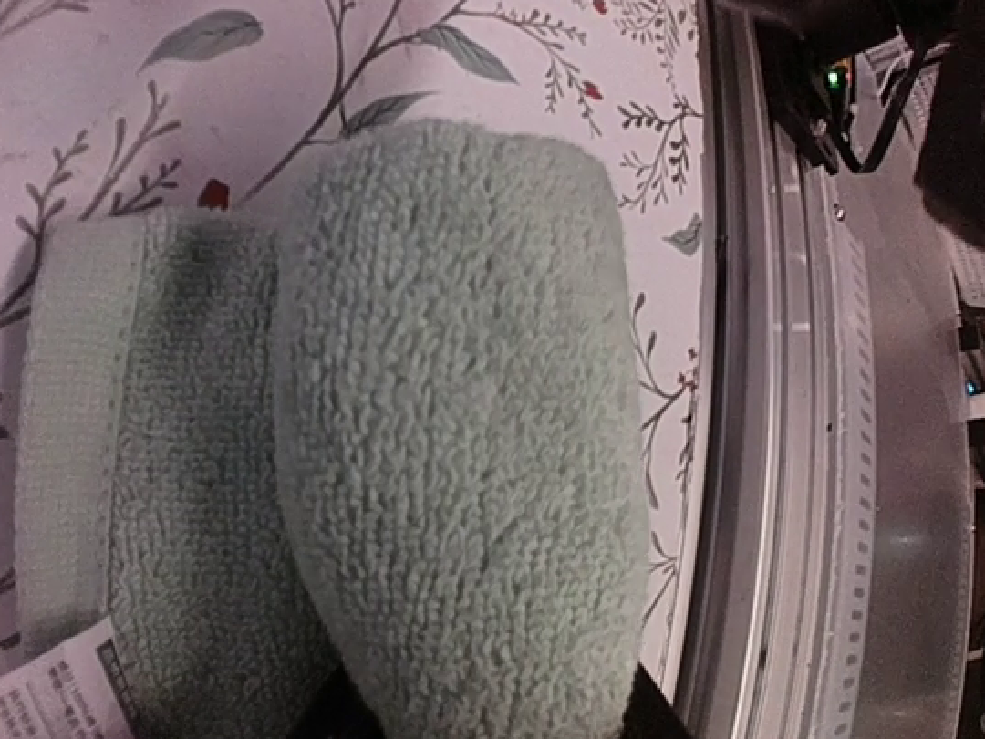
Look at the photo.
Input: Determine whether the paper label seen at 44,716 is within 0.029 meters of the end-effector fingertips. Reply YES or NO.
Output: NO
